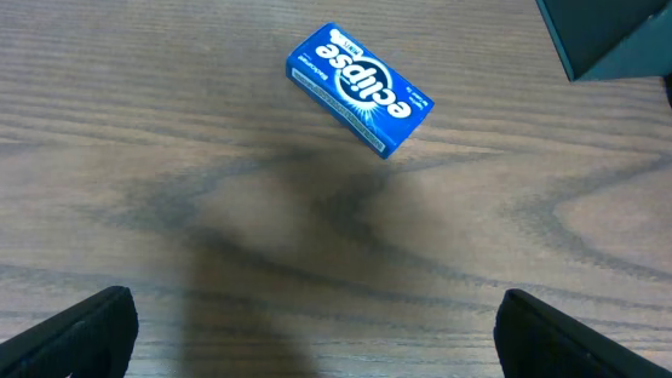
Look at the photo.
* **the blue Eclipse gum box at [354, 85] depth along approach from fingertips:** 14 cm.
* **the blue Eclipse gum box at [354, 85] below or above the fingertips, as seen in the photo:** Above.
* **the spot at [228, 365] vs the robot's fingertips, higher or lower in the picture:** Lower.
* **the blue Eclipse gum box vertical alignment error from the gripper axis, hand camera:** Up 2 cm.
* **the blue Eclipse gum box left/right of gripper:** Right.
